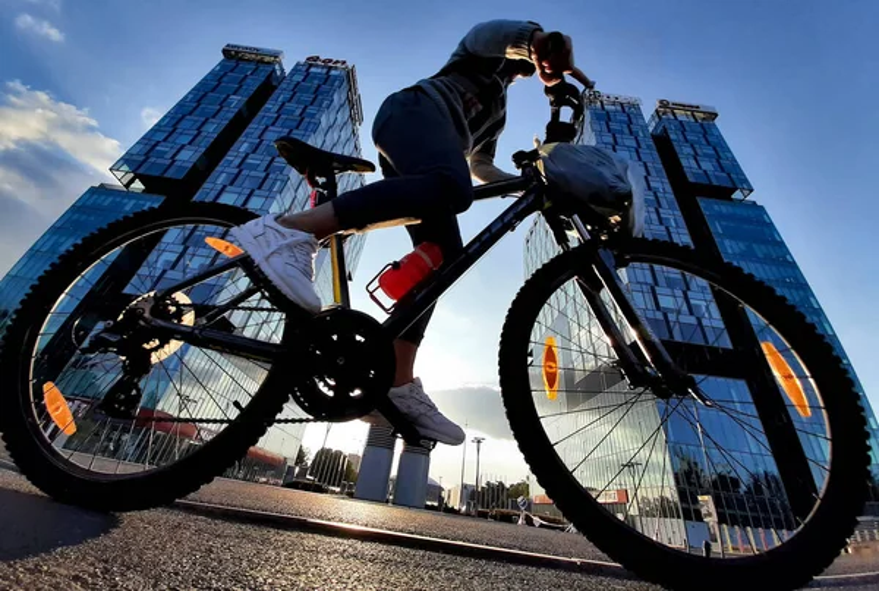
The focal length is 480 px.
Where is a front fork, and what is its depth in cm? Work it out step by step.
Position in the image: (645, 339)
Edge pixels: (555, 216), (671, 395)
Span in pixels = √((671 - 555)² + (395 - 216)²) = 213 px
True span ≈ 47.0 cm
Distance = focal length × true span / span in pixels = 480 × 47.0 / 213 = 105.9 cm
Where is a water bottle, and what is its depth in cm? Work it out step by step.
Position in the image: (410, 270)
Edge pixels: (383, 291), (438, 248)
Span in pixels = √((438 - 383)² + (291 - 248)²) = 70 px
True span ≈ 15.5 cm
Distance = focal length × true span / span in pixels = 480 × 15.5 / 70 = 106.3 cm
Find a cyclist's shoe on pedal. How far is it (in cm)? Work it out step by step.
Position in the image: (421, 414)
Edge pixels: (388, 398), (463, 437)
Span in pixels = √((463 - 388)² + (437 - 398)²) = 85 px
True span ≈ 19.0 cm
Distance = focal length × true span / span in pixels = 480 × 19.0 / 85 = 107.3 cm
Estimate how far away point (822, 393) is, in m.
0.89
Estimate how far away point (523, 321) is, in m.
1.02
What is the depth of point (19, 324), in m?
0.98
